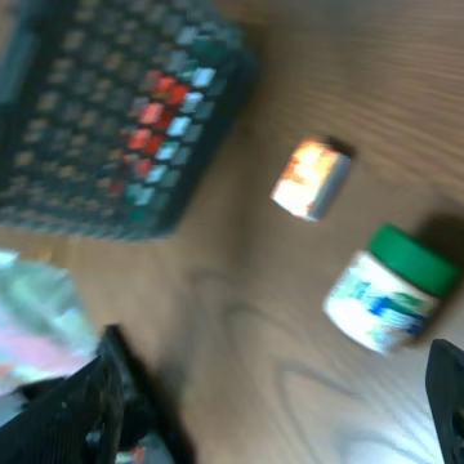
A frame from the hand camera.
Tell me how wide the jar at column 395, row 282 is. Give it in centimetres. I'd estimate 6.9 centimetres.
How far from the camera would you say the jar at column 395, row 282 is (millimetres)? The depth is 293 millimetres.
